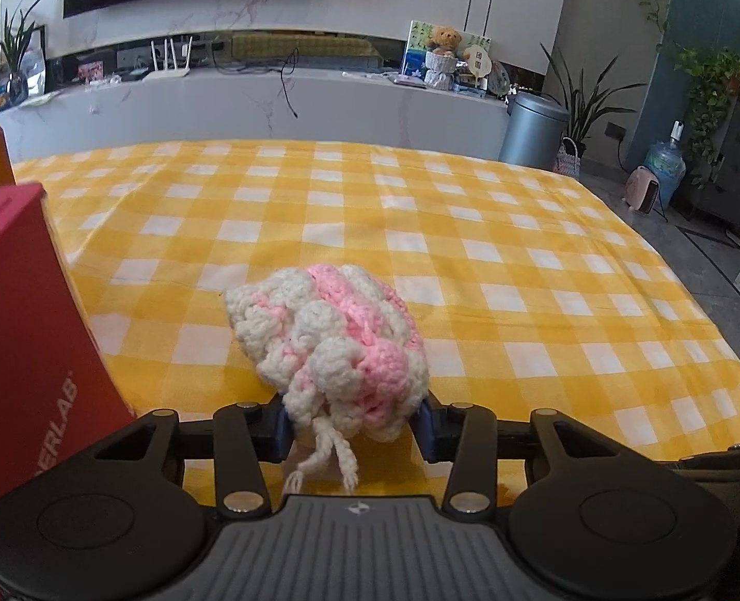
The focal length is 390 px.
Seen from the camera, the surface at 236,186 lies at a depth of 0.31 meters.
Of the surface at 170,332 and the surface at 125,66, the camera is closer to the surface at 170,332.
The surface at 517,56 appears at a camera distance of 1.45 meters.
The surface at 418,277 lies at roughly 0.25 meters from the camera.
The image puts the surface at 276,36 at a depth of 1.32 meters.
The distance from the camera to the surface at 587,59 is 1.45 meters.
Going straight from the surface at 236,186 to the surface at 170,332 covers 0.17 meters.
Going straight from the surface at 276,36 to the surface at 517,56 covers 1.09 meters.
